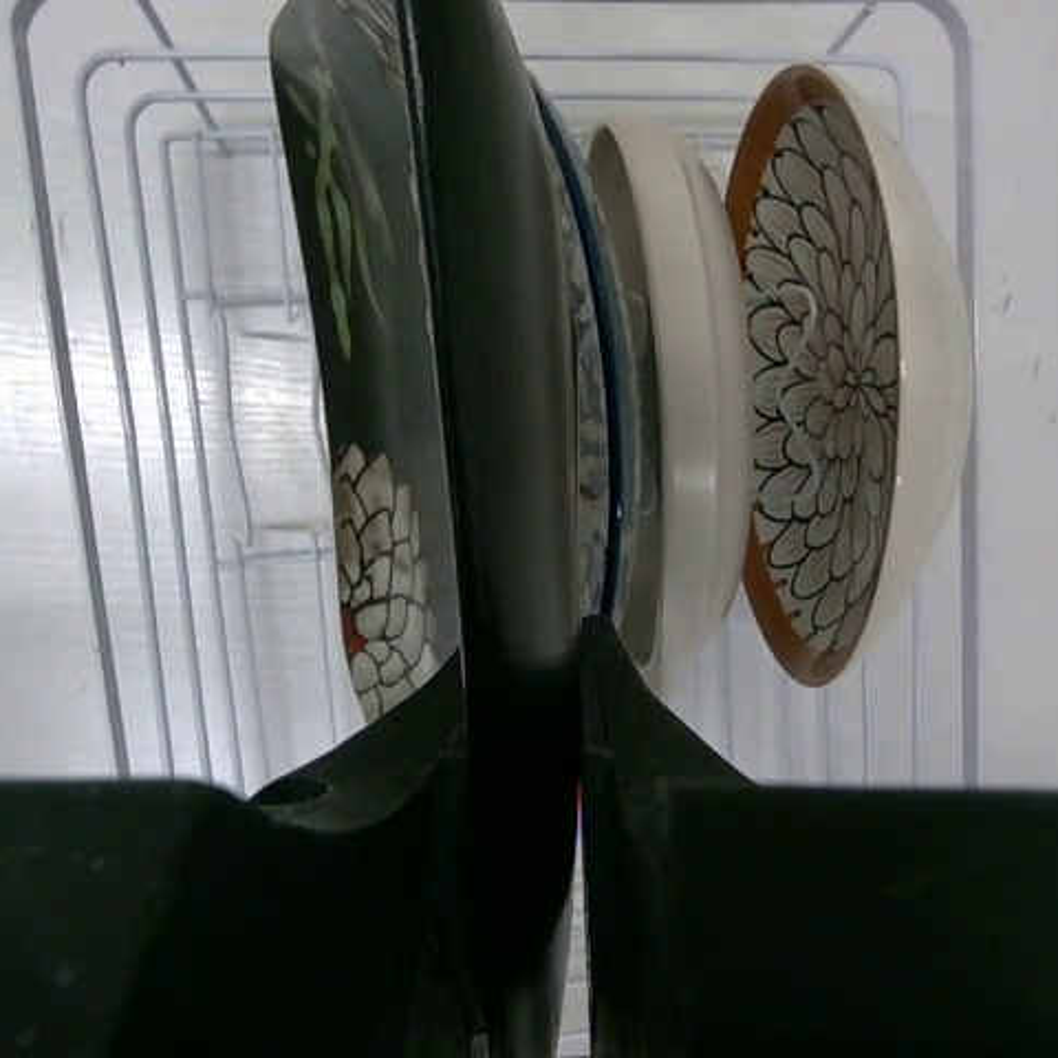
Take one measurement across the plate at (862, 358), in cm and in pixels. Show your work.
Real span ≈ 15.3 cm
Edge pixels: (841, 80), (865, 650)
Span in the image = √((865 - 841)² + (650 - 80)²) = 571 px
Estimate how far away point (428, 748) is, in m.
0.087
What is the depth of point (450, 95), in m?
0.089
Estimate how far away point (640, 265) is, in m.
0.218
